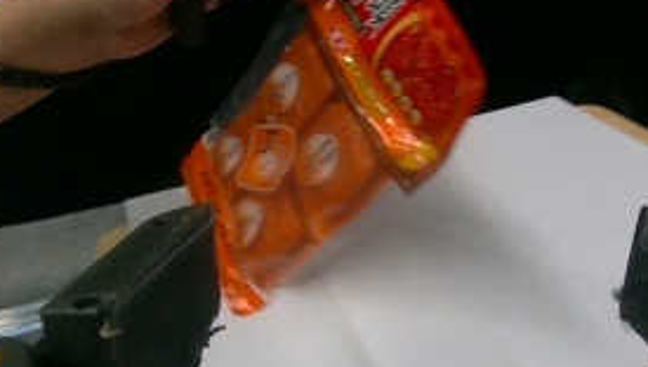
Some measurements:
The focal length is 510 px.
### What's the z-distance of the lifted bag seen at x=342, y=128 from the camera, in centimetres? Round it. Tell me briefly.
33 centimetres, roughly.

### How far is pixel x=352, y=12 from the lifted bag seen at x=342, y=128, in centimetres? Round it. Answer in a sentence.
My estimate is 8 centimetres.

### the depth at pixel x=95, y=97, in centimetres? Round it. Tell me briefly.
About 119 centimetres.

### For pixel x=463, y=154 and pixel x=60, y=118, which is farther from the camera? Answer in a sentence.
That's pixel x=60, y=118.

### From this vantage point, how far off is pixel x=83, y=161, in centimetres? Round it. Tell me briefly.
About 129 centimetres from the camera.

